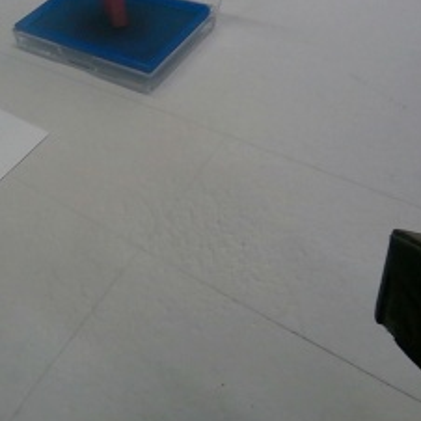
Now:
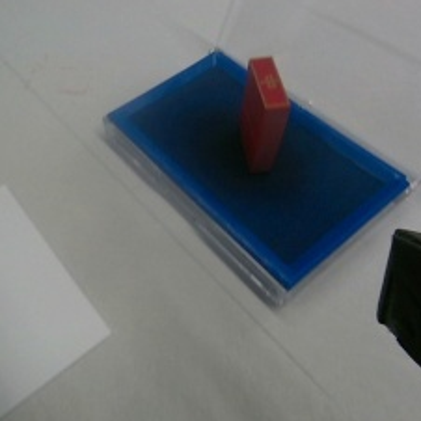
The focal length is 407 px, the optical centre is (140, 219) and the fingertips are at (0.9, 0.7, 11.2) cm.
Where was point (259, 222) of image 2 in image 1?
[125, 48]
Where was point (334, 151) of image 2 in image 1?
[162, 6]
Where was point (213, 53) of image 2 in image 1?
out of view
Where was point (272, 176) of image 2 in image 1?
[128, 27]
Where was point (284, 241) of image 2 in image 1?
[142, 52]
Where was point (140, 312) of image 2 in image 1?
[65, 118]
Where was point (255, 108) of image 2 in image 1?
out of view
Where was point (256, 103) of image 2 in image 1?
out of view
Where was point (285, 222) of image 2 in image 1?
[141, 44]
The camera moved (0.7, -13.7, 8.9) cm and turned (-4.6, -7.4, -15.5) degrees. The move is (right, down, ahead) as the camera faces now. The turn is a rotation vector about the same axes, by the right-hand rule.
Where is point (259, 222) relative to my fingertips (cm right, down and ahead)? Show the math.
Match in image 1: (125, 48)
Lens distortion: small
Without the rotation = (125, 48) rotated by (4.6, 7.4, 15.5) degrees = (231, 16)
Disparity in y = 16 - 222 = -206 px
Pixels from centre = 16 - 219 = -203 px
Depth = (focal length * move down - pixels from centre * move ahead) / disparity = (407 * (-13.7) - (-203) * 8.9) / (-206) = (-5575.9 - (-1806.7)) / (-206) = -3769.2 / (-206) = 18.3 cm
Right of the camera = (x - centre x) * depth / focal length = (259 - 140) * 18.3 / 407 = 5.4 cm
Down from the camera = (y - centre y) * depth / focal length = (222 - 219) * 18.3 / 407 = 0.1 cm
Offset = (right, down, depth) - fingertips = (5.4, 0.1, 18.3) - (0.9, 0.7, 11.2) = (4.5, -0.6, 7.1) cm
Between the fingers? no
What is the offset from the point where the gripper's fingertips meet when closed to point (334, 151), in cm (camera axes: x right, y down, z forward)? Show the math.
Match in image 1: (162, 6)
Lens distortion: small
Without the rotation = (162, 6) rotated by (4.6, 7.4, 15.5) degrees = (282, -21)
Disparity in y = -21 - 151 = -172 px
Pixels from centre = -21 - 219 = -240 px
Depth = (focal length * move down - pixels from centre * move ahead) / disparity = (407 * (-13.7) - (-240) * 8.9) / (-172) = (-5575.9 - (-2136)) / (-172) = -3439.9 / (-172) = 20.0 cm
Right of the camera = (x - centre x) * depth / focal length = (334 - 140) * 20.0 / 407 = 9.5 cm
Down from the camera = (y - centre y) * depth / focal length = (151 - 219) * 20.0 / 407 = -3.3 cm
Offset = (right, down, depth) - fingertips = (9.5, -3.3, 20.0) - (0.9, 0.7, 11.2) = (8.6, -4.0, 8.8) cm
Between the fingers? no
